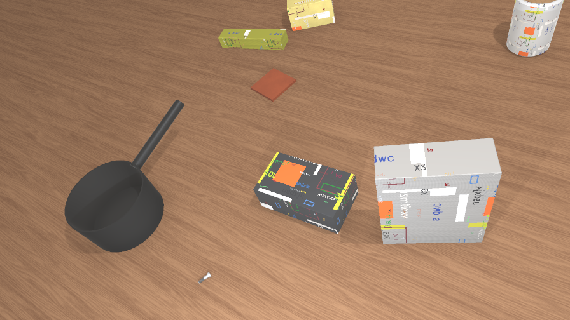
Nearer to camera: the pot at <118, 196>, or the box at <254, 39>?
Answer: pot
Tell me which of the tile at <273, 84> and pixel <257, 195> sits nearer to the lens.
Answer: pixel <257, 195>
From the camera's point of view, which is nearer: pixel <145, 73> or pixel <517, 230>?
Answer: pixel <517, 230>
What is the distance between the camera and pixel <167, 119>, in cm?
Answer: 90.1
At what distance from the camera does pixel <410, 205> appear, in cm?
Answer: 62.5
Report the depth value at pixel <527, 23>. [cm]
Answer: 85.5
